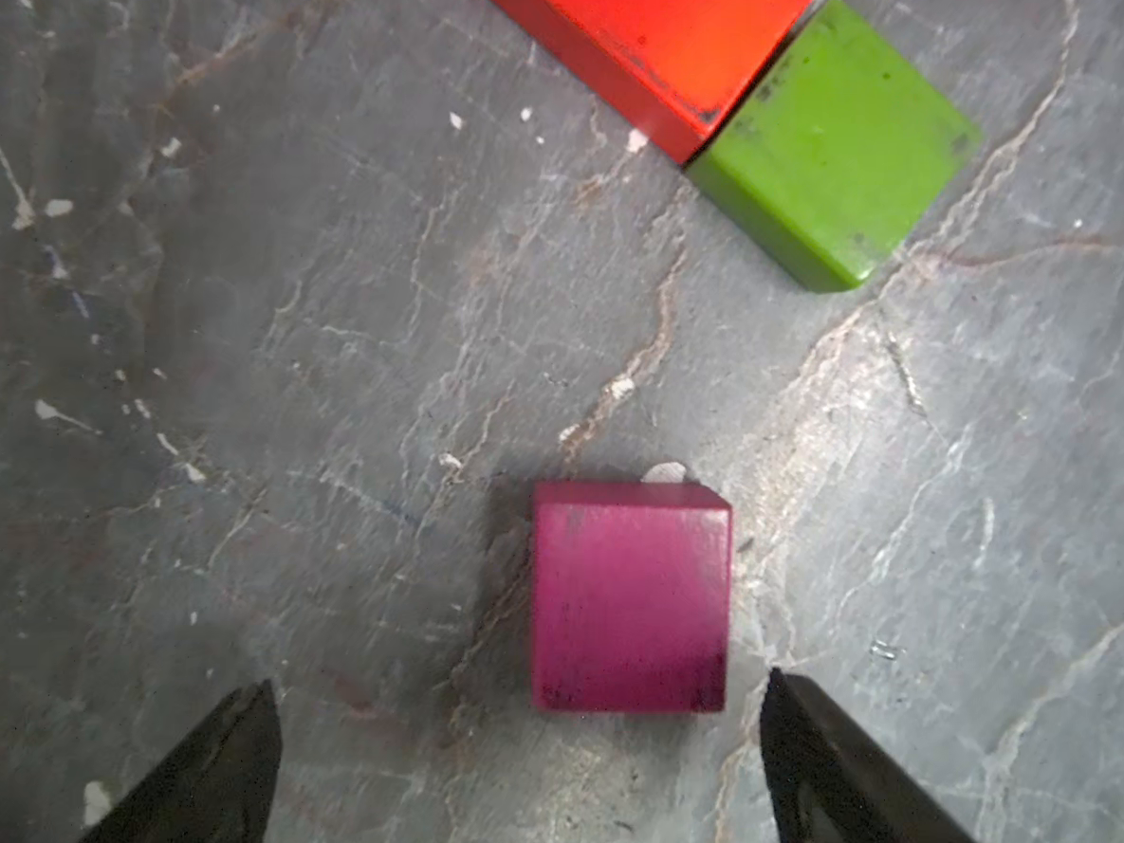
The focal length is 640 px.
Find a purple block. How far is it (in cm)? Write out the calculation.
Location: (634, 545)
Edges: (533, 595), (728, 598)
Span in the image = √((728 − 533)² + (598 − 595)²) = 195 px
Physical span ≈ 3.0 cm
Depth = focal length × physical span / span in the image = 640 × 3.0 / 195 = 9.8 cm
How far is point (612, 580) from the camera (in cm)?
9.7
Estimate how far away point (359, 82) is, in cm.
10.8
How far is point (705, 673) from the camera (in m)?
0.098
